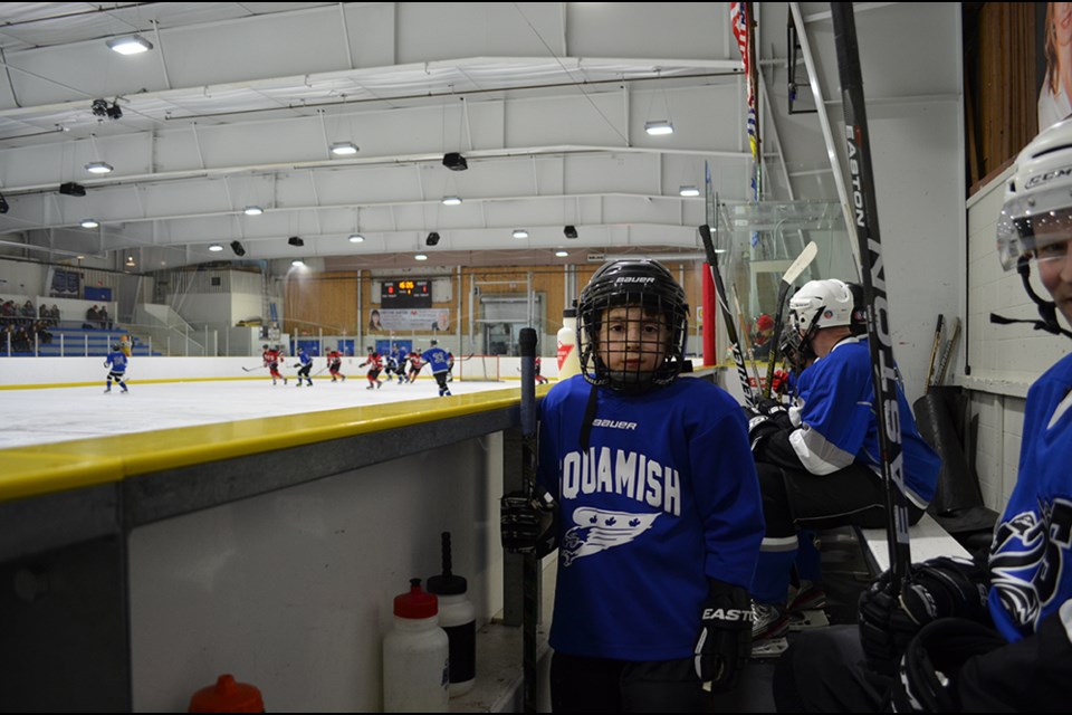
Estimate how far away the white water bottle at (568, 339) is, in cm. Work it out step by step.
Endpoints: (567, 308), (568, 378)
Real size ≈ 30.6 cm
Size in pixels = √((568 - 567)² + (378 - 308)²) = 70 px
Focal length ≈ 760 px
Depth = focal length × real size / size in pixels = 760 × 30.6 / 70 = 332.2 cm
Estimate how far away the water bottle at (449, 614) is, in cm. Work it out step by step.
Endpoints: (441, 535), (474, 680)
Real size ≈ 27.2 cm
Size in pixels = √((474 - 441)² + (680 - 535)²) = 149 px
Depth = focal length × real size / size in pixels = 760 × 27.2 / 149 = 138.7 cm
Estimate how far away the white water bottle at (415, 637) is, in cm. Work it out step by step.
Endpoints: (415, 578), (415, 712)
Real size ≈ 22.0 cm
Size in pixels = 712 - 578 = 134 px
Depth = focal length × real size / size in pixels = 760 × 22.0 / 134 = 124.8 cm
